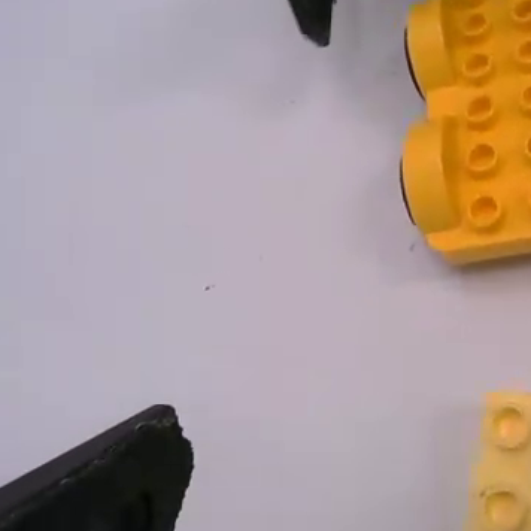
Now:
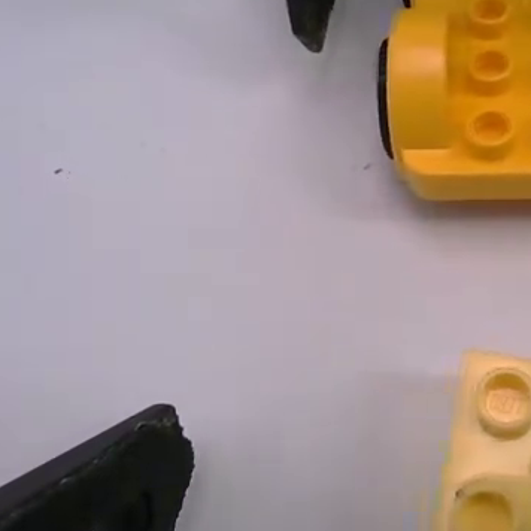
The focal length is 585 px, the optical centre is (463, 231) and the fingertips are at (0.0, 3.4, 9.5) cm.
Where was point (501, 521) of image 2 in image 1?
[515, 510]
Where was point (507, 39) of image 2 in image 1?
[495, 128]
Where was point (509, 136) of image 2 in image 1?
[498, 214]
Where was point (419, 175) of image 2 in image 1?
[440, 250]
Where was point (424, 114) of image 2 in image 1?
[435, 206]
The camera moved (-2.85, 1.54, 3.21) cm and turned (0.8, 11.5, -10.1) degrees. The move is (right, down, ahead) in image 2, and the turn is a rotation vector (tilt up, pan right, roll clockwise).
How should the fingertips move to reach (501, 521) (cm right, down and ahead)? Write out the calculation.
In image 1: (515, 510)
Lens distortion: small
Corrected for the turn = (515, 510) rotated by (-0.8, -11.5, 10.1) degrees = (346, 518)
Parallax in x = 346 - 501 = -155 px
Pixels from centre = 346 - 463 = -117 px
Depth = (focal length * move right - pixels from centre * move ahead) / parallax = (585 * (-2.85) - (-117) * 3.21) / (-155) = (-1667.25 - (-375.57)) / (-155) = -1291.68 / (-155) = 8.3 cm
Right of the camera = (x - centre x) * depth / focal length = (501 - 463) * 8.3 / 585 = 0.5 cm
Down from the camera = (y - centre y) * depth / focal length = (521 - 231) * 8.3 / 585 = 4.1 cm
Offset = (right, down, depth) - fingertips = (0.5, 4.1, 8.3) - (0.0, 3.4, 9.5) = (0.5, 0.7, -1.2) cm
Would closing now pinch that exact spot? yes
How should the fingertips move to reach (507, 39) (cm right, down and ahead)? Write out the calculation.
In image 1: (495, 128)
Lens distortion: small
Corrected for the turn = (495, 128) rotated by (-0.8, -11.5, 10.1) degrees = (395, 133)
Parallax in x = 395 - 507 = -112 px
Pixels from centre = 395 - 463 = -68 px
Depth = (focal length * move right - pixels from centre * move ahead) / parallax = (585 * (-2.85) - (-68) * 3.21) / (-112) = (-1667.25 - (-218.28)) / (-112) = -1448.97 / (-112) = 12.9 cm
Right of the camera = (x - centre x) * depth / focal length = (507 - 463) * 12.9 / 585 = 1.0 cm
Down from the camera = (y - centre y) * depth / focal length = (39 - 231) * 12.9 / 585 = -4.2 cm
Offset = (right, down, depth) - fingertips = (1.0, -4.2, 12.9) - (0.0, 3.4, 9.5) = (1.0, -7.6, 3.4) cm
Would closing now pinch that exact spot? no
